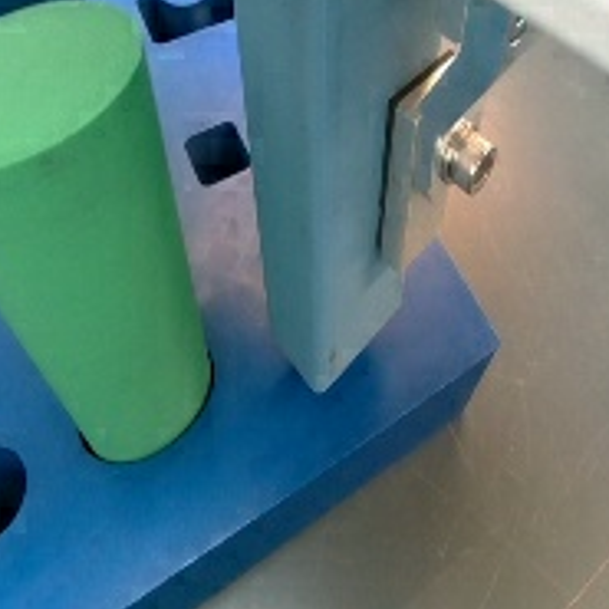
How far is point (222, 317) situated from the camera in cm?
19.0

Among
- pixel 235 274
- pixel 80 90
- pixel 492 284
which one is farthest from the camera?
pixel 492 284

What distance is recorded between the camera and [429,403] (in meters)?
0.186

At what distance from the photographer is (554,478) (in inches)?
8.69

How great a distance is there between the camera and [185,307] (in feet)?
0.469

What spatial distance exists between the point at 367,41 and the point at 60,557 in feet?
0.455

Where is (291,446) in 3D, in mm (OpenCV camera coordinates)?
(-4, 35, 172)

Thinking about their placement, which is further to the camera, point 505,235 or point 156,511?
point 505,235

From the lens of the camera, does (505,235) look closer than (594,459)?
No

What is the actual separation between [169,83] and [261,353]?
0.112 m

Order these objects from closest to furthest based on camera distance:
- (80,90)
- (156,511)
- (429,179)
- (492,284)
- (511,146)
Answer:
(80,90) < (429,179) < (156,511) < (492,284) < (511,146)

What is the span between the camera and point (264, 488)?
6.53 inches

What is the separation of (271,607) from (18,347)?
0.381 ft

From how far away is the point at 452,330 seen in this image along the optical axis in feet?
0.627

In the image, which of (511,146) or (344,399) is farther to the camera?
(511,146)

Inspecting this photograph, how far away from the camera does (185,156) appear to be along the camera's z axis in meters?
0.220

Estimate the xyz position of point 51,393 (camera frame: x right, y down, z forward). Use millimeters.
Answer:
(-84, 22, 176)

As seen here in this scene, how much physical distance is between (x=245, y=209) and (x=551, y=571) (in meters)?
0.167

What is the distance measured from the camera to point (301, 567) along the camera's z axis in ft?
0.669

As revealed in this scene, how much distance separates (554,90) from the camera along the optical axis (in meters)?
0.322

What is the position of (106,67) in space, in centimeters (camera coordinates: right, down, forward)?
(-3.5, -3.2, 9.3)

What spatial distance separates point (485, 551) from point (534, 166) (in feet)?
0.569

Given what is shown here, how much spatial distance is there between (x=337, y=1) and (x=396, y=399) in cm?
11.4
